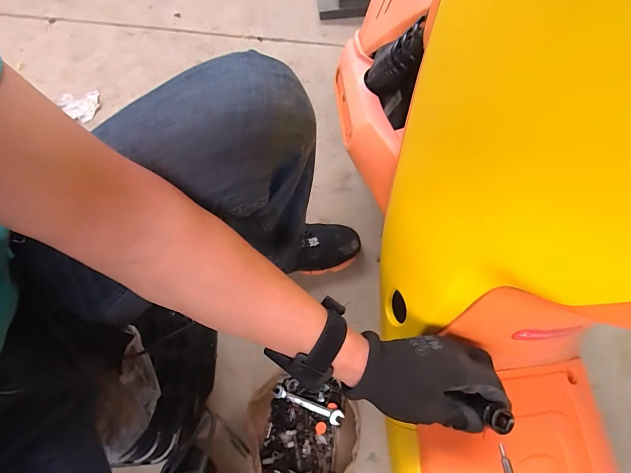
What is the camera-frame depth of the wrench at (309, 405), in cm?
61.3
